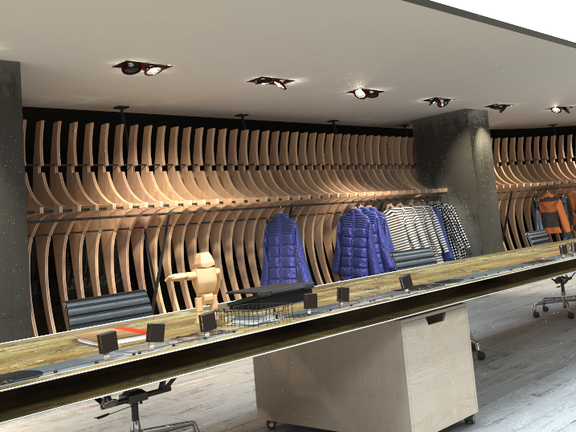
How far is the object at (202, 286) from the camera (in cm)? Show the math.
Edge pixels: (166, 277), (198, 322)
True size ≈ 24.0 cm
Apparent size = sqrt((198 - 166)^2 + (322 - 277)^2) = 55 px
Focal length ≈ 710 px
Depth = focal length * true size / apparent size = 710 * 24.0 / 55 = 309.8 cm
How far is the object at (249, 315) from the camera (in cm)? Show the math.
Edge pixels: (216, 318), (293, 310)
True size ≈ 31.4 cm
Apparent size = sqrt((293 - 216)^2 + (318 - 310)^2) = 77 px
Depth = focal length * true size / apparent size = 710 * 31.4 / 77 = 289.5 cm
